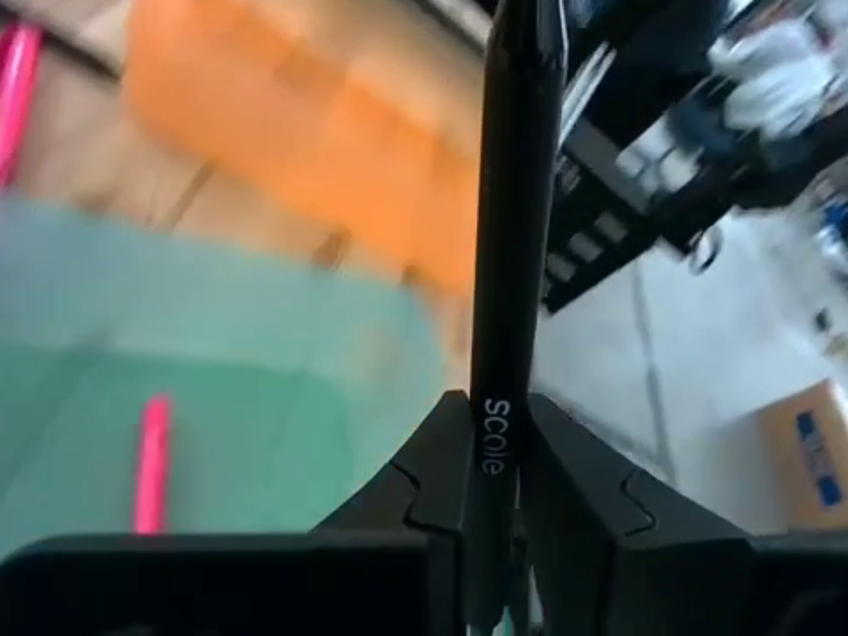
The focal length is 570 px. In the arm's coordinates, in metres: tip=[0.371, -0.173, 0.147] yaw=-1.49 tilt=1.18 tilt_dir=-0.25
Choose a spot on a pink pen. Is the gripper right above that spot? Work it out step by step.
Pink pen: at (18, 41)
Spot straight below the gripper: (204, 605)
Error right in the image ≈ -0.159 m
Error up in the image ≈ 0.220 m
Image right, in the arm's axes = (cos(yaw), sin(yaw)) = (cos(-1.49), sin(-1.49)) = (0.081, -0.997)
Image up, in the arm's axes = (-sin(yaw), cos(yaw)) = (0.997, 0.081)
Move = error right × image right + error up × image up = -0.159 × (0.081, -0.997) + 0.220 × (0.997, 0.081) = (0.206, 0.176) m
New position = tip + move = (0.371, -0.173) + (0.206, 0.176) = (0.577, 0.003) m
Distance to move = √(0.206² + 0.176²) = 0.271 m
Lined up (within 0.02 m)? 0.271 ≥ 0.02, so no
